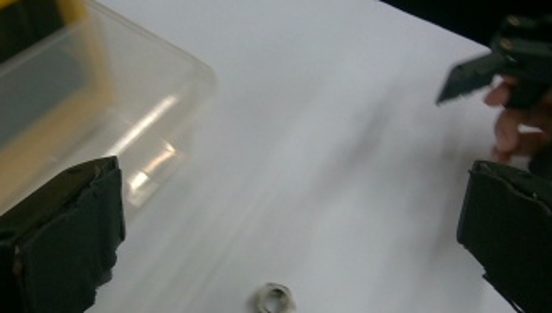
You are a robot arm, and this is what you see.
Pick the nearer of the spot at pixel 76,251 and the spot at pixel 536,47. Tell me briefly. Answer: Closer: the spot at pixel 76,251
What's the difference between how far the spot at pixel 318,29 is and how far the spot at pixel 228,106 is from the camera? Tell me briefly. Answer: Something like 3.3 inches.
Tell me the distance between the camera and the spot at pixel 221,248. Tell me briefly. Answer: Maybe 9.2 inches.
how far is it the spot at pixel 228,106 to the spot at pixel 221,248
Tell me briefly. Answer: Roughly 4.8 inches.
